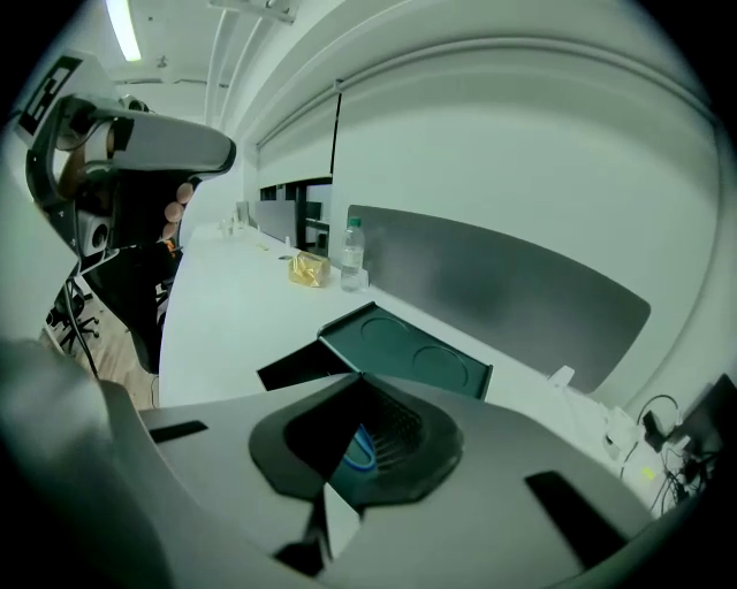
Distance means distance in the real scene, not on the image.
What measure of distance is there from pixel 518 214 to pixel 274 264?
935mm

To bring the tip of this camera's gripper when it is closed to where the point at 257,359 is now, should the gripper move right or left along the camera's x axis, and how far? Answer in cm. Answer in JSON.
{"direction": "left", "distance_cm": 20.4}

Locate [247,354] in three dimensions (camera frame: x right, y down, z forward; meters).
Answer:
(-0.237, 0.126, 0.289)

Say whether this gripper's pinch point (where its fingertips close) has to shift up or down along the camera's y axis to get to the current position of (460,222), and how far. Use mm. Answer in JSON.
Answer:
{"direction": "up", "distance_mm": 199}

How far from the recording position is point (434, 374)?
0.728ft

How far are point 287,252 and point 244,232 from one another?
0.79 meters

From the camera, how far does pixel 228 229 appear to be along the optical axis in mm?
991

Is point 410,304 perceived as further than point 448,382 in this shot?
Yes

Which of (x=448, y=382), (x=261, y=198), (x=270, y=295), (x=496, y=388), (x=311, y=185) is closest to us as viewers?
(x=448, y=382)

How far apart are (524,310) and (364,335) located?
329 mm

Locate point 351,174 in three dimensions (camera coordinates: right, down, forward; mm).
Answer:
(-88, -646, 854)

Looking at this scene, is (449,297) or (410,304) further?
(410,304)

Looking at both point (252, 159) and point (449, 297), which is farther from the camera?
point (252, 159)

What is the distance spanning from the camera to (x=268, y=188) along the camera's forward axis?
6.557 feet

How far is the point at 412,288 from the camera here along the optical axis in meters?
0.47

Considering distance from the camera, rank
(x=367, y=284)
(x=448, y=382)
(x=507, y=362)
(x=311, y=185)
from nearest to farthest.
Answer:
(x=448, y=382)
(x=507, y=362)
(x=367, y=284)
(x=311, y=185)

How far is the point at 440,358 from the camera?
24.9cm

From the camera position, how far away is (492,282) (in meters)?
0.32

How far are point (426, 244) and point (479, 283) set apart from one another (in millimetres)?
154

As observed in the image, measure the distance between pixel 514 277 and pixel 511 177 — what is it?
389mm

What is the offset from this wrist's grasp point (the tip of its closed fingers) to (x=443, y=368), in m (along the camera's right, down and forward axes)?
(0.120, 0.063, 0.126)

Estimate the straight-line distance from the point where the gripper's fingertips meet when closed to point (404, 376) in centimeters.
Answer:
13.8

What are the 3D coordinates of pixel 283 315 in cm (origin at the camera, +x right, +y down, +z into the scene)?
(-21.1, 6.3, 41.0)

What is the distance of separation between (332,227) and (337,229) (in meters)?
0.07

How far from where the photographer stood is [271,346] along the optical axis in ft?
1.05

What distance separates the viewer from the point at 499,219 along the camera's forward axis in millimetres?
468

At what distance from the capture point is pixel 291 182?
1.34 metres
